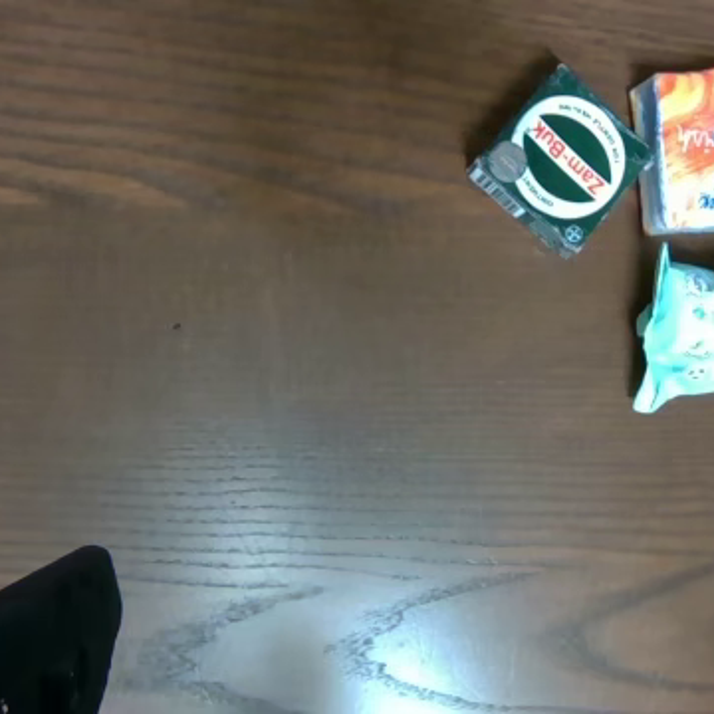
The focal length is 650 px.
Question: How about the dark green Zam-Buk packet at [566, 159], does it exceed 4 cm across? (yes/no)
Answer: yes

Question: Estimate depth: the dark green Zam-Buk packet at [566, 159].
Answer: 11.7 in

